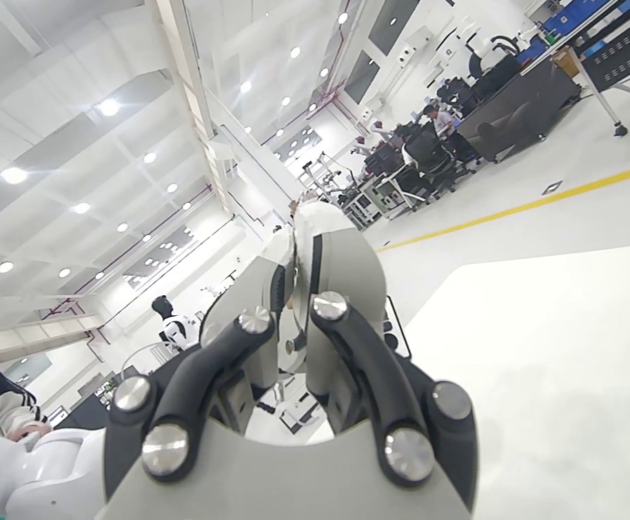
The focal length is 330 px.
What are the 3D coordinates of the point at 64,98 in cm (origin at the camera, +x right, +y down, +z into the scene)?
(-239.9, -154.8, 267.7)

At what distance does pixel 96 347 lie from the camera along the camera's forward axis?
5.708 m

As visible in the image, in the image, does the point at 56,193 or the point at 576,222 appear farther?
the point at 56,193

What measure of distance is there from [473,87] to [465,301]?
4.192 m

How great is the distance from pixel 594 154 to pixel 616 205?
0.890m

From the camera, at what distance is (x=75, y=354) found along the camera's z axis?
218.89 inches

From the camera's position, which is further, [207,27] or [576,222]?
[207,27]

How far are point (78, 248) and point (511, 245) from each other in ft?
19.020

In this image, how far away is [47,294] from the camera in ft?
16.703

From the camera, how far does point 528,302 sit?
1.623ft

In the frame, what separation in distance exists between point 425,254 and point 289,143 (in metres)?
4.152

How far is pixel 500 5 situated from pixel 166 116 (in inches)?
211.31

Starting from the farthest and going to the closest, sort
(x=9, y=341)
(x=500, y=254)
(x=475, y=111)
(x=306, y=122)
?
1. (x=306, y=122)
2. (x=9, y=341)
3. (x=475, y=111)
4. (x=500, y=254)

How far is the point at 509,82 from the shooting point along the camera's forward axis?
3.573m

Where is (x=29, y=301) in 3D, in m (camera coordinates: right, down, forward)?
(-4.694, 0.726, 4.816)

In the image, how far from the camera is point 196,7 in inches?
112.63

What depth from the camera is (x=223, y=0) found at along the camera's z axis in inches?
120.08

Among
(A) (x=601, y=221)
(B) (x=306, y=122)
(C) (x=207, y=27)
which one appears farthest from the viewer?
(B) (x=306, y=122)

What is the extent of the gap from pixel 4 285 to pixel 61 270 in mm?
860

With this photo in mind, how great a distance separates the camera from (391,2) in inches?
222.44

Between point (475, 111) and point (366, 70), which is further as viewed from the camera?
point (366, 70)

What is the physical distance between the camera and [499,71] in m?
3.667

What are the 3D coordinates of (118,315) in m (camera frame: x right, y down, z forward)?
(-3.692, 1.074, 5.850)
